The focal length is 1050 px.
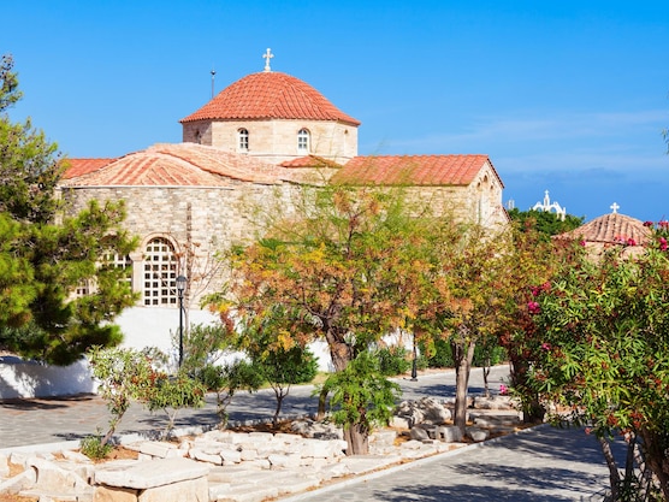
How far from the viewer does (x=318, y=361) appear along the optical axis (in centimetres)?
3325

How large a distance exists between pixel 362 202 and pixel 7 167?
961 cm

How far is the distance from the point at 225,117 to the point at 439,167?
37.0ft

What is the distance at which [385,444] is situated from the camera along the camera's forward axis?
20.9 meters

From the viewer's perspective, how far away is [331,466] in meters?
16.5

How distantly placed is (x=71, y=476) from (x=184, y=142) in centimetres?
3696

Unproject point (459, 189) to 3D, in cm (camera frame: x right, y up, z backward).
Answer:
(519, 256, -4374)

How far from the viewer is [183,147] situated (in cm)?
4491

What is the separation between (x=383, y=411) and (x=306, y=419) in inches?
203

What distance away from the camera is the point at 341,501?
45.8 ft

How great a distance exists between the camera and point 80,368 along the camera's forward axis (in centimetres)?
2704

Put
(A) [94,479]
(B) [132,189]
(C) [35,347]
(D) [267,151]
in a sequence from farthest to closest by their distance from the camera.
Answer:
(D) [267,151] > (B) [132,189] > (C) [35,347] > (A) [94,479]

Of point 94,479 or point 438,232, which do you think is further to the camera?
point 438,232

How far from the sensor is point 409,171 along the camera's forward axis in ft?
140

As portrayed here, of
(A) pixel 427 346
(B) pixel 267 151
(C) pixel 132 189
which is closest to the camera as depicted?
(A) pixel 427 346

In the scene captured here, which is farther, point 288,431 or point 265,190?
point 265,190

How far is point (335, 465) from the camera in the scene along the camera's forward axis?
16.5m

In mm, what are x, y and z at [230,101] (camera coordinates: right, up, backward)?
(-5122, 7343, -51693)

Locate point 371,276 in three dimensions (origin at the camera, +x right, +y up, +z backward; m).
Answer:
(0.66, -0.45, -18.89)

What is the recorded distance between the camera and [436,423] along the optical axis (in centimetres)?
2409

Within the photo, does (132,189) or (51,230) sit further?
(132,189)

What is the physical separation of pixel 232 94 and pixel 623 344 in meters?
44.8

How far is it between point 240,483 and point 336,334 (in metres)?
4.58
